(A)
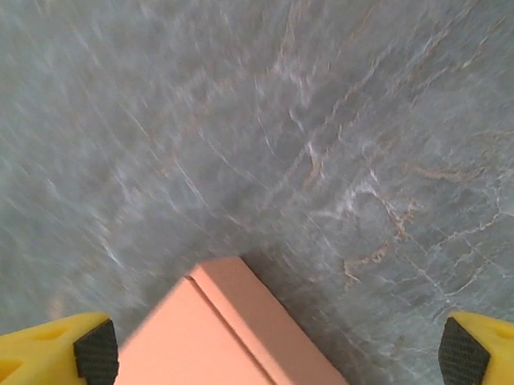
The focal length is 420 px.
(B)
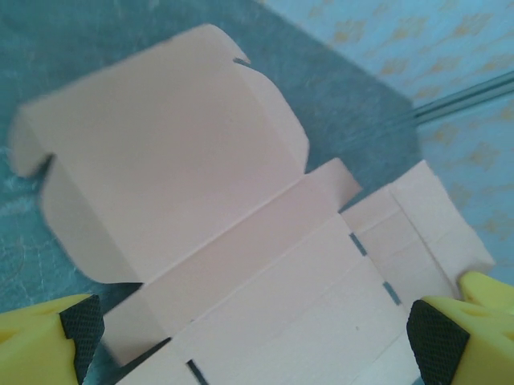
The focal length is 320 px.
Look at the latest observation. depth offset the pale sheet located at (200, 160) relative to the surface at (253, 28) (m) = -0.18
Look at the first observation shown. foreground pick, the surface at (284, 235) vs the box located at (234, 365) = box located at (234, 365)
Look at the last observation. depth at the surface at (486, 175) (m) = 0.63
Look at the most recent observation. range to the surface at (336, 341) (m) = 0.23
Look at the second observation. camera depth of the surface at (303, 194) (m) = 0.23
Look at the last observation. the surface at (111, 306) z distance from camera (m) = 0.23
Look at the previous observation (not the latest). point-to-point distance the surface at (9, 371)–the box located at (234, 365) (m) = 0.11
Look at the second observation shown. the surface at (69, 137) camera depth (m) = 0.20
